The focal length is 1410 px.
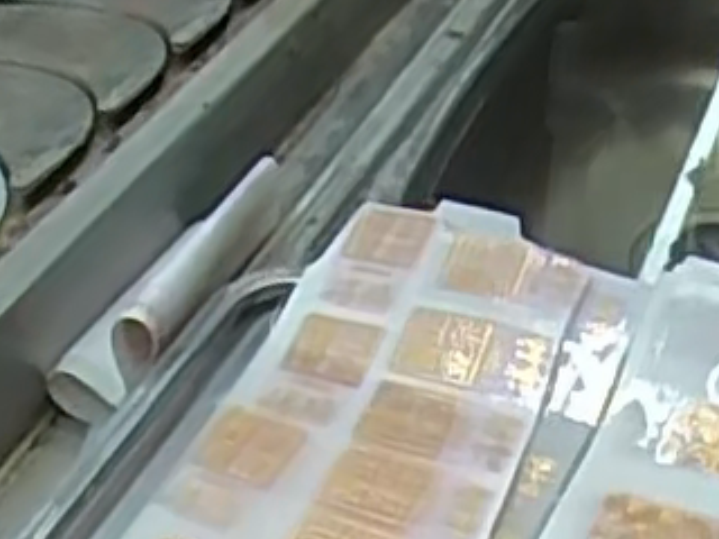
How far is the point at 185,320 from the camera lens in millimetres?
557

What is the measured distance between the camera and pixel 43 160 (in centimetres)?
64.0

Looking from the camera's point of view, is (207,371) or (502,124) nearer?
(207,371)

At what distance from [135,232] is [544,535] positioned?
0.25m

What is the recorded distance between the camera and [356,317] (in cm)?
56.6

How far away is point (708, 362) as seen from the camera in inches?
20.57

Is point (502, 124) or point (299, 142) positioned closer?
point (299, 142)

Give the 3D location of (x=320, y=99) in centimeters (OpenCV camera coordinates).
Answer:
(-2.3, -9.7, 80.6)

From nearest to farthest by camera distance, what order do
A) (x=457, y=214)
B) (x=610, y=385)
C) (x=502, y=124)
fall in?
(x=610, y=385), (x=457, y=214), (x=502, y=124)

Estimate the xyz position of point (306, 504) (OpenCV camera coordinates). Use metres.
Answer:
(-0.019, 0.081, 0.488)

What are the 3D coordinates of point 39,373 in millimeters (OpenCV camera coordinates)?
(-132, 43, 577)

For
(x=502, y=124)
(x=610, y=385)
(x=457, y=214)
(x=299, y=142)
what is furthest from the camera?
(x=502, y=124)

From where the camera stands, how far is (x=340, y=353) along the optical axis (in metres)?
0.55

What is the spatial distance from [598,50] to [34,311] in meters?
0.48

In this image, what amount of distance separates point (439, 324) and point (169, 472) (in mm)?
126

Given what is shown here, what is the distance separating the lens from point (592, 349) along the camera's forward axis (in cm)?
54.4

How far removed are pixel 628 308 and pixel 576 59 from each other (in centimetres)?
38.8

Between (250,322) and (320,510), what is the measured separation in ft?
0.37

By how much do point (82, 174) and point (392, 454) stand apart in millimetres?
233

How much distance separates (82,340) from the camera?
22.68 inches

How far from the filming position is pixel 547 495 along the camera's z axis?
1.619 feet

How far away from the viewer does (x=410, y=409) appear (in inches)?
20.60

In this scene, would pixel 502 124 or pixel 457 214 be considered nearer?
pixel 457 214
